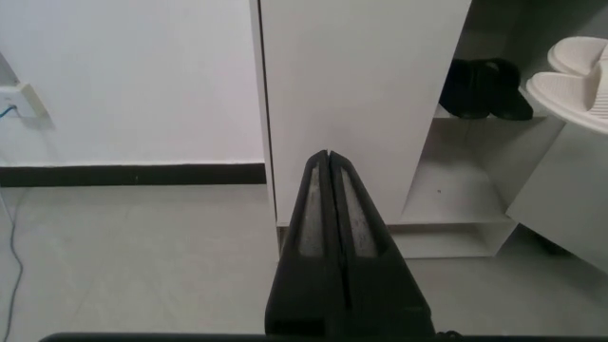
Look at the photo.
When you look at this photo, can you tell me which of the two, the spot at 136,125 or the spot at 100,321, is positioned farther away from the camera that took it? Answer in JSON.
Answer: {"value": "spot at 136,125"}
Looking at this photo, what's the depth of the spot at 126,211 (m)? Answer in JSON.
Answer: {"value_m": 0.816}
How far is the spot at 355,76 located from the spot at 22,41 (m)? Answer in JSON.
Answer: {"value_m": 0.686}
Which lies at a shorter distance from the camera: the spot at 355,76 or the spot at 470,155? Answer in JSON.
Answer: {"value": "spot at 355,76"}
